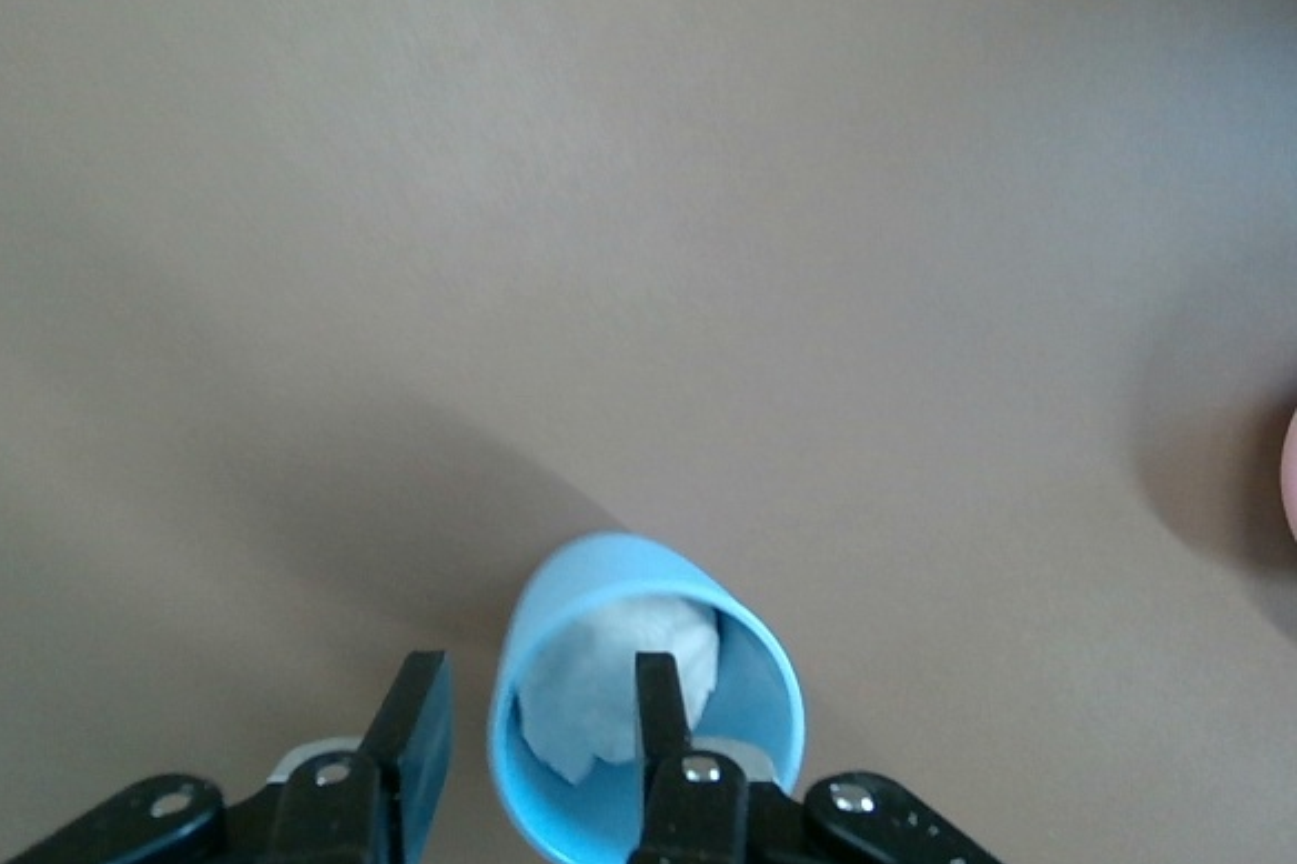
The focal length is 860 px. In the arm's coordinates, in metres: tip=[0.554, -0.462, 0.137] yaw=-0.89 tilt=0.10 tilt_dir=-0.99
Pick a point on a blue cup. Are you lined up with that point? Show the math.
Blue cup: at (582, 827)
Spot straight below the gripper: (524, 510)
Gap right in the picture ≈ 0.011 m
Gap up in the picture ≈ -0.063 m
Picture right, in the arm's axes = (cos(yaw), sin(yaw)) = (cos(-0.89), sin(-0.89)) = (0.629, -0.777)
Picture up, in the arm's axes = (-sin(yaw), cos(yaw)) = (0.777, 0.629)
Move = gap right × picture right + gap up × picture up = 0.011 × (0.629, -0.777) + (-0.063) × (0.777, 0.629) = (-0.042, -0.048) m
Target = tip + move = (0.554, -0.462) + (-0.042, -0.048) = (0.512, -0.510) m
Length of the move = √((-0.042)² + (-0.048)²) = 0.064 m
Lined up (within 0.02 m)? 0.064 ≥ 0.02, so no
